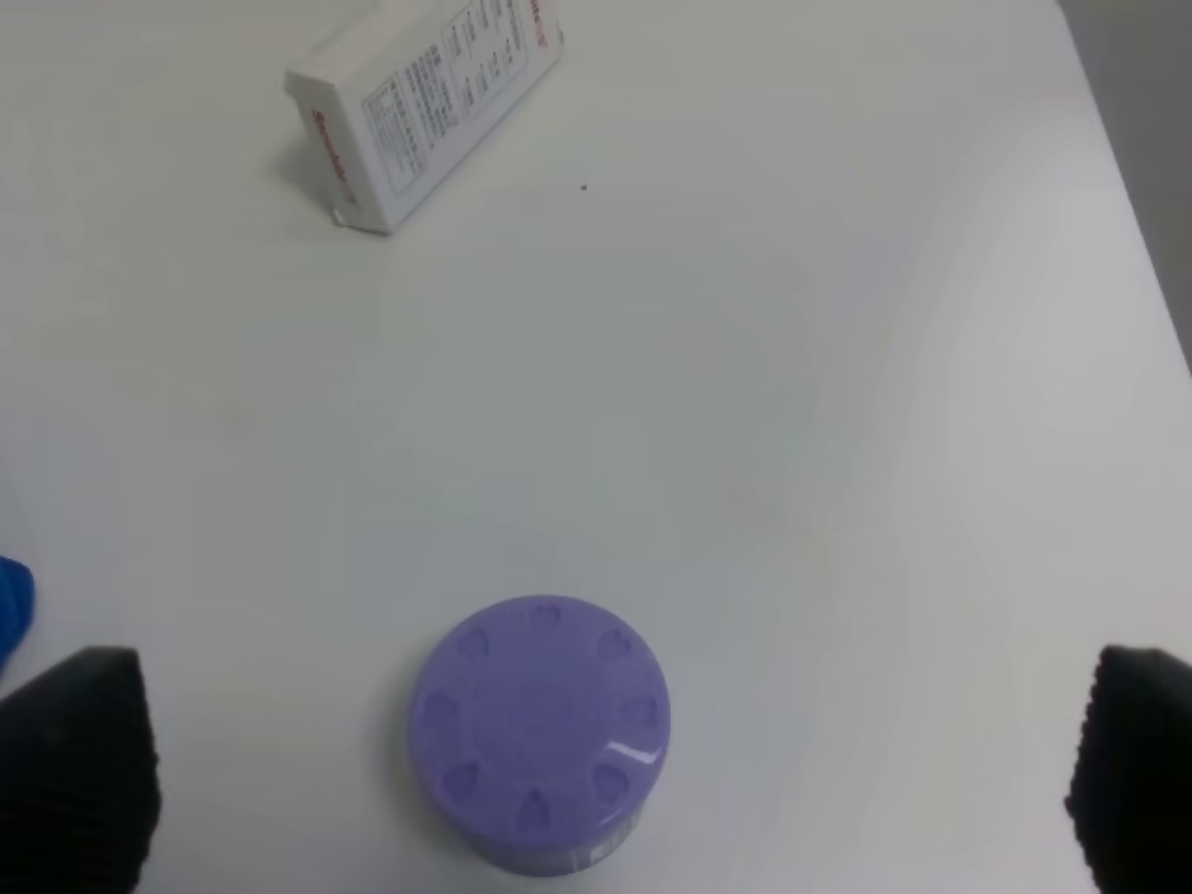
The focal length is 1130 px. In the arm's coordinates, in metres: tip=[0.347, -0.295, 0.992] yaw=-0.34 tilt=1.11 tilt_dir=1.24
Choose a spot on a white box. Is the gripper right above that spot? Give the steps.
White box: pixel (425, 103)
Where the gripper would land: below the image
Offset right in the image ≈ -0.065 m
Offset up in the image ≈ 0.352 m
Image right, in the arm's axes = (cos(yaw), sin(yaw)) = (cos(-0.34), sin(-0.34)) = (0.943, -0.333)
Image up, in the arm's axes = (-sin(yaw), cos(yaw)) = (0.333, 0.943)
Move = offset right · image right + offset up · image up = -0.065 · (0.943, -0.333) + 0.352 · (0.333, 0.943) = (0.056, 0.354) m
Goal = tip + move = (0.347, -0.295) + (0.056, 0.354) = (0.403, 0.059) m
Length of the move = √(0.056² + 0.354²) = 0.358 m
Lined up (within 0.02 m)? 0.358 ≥ 0.02, so no
